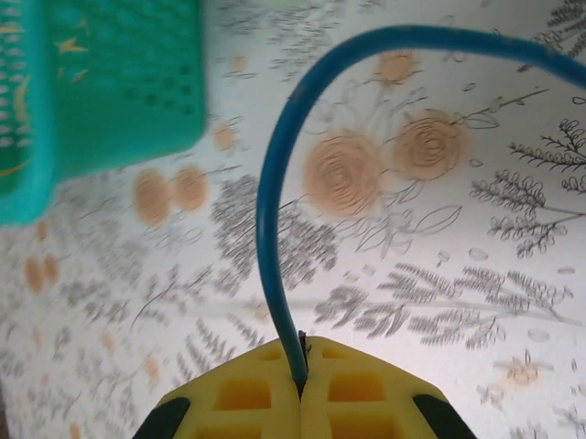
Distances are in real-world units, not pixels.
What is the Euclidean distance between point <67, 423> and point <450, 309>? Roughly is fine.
401 mm.
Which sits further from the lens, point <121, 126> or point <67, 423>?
Point <67, 423>.
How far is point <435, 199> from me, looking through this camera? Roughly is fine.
151 mm.
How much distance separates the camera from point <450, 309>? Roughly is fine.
152 mm.
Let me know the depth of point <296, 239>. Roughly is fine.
190 mm.
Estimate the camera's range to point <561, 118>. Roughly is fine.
126 mm.
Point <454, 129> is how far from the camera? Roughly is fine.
144 mm.
